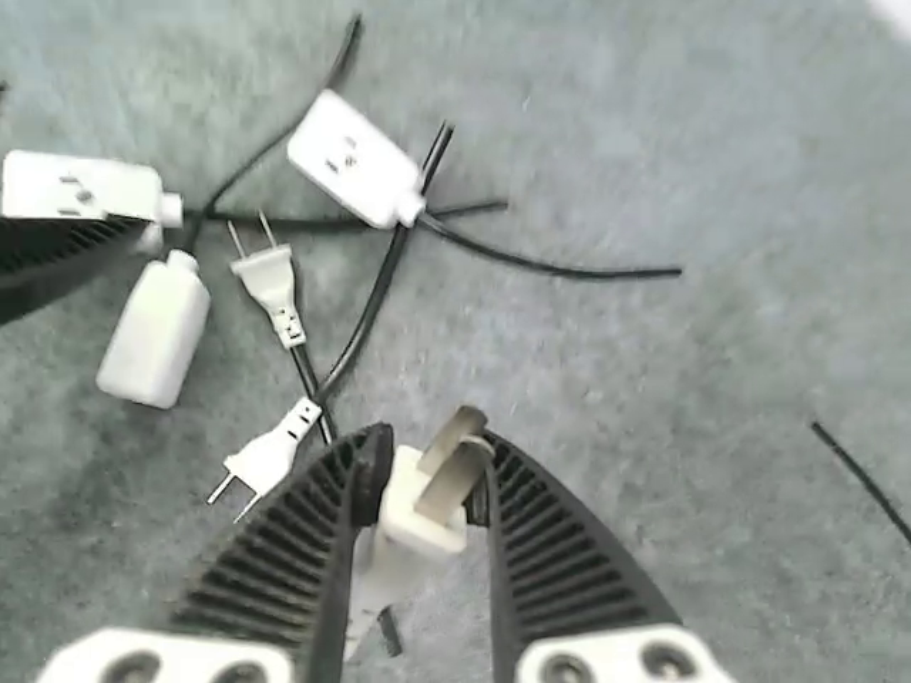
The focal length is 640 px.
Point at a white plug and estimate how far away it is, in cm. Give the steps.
Pixel: (336, 148)
Opposite edges: (303, 119), (418, 215)
Apparent span = √((418 - 303)² + (215 - 119)²) = 150 px
Actual span ≈ 5.8 cm
Depth = focal length · actual span / apparent span = 640 · 5.8 / 150 = 24.7 cm
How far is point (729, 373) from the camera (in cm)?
29.4
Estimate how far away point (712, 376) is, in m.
0.292
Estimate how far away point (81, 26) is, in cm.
26.2
